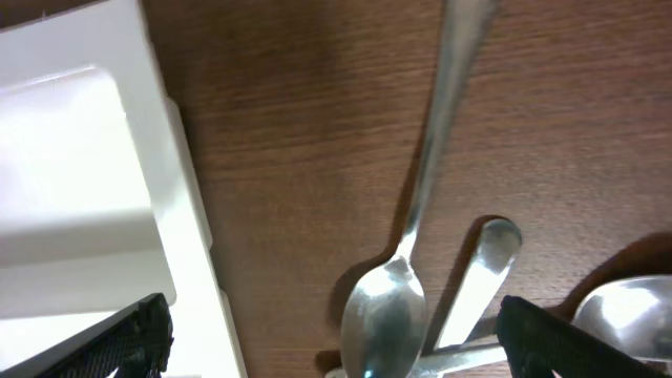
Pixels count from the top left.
### Relative to the gripper's current aim, how far over and up or down is the spoon @ (383,327)? Roughly is fine. Answer in a sentence.
Move 26 mm right and 67 mm down to align with the spoon @ (383,327).

### Measured only along the gripper's pointing direction, how far away from the fingertips is the spoon @ (383,327)? Roughly is fine. Tell me briefly.
Roughly 58 mm.

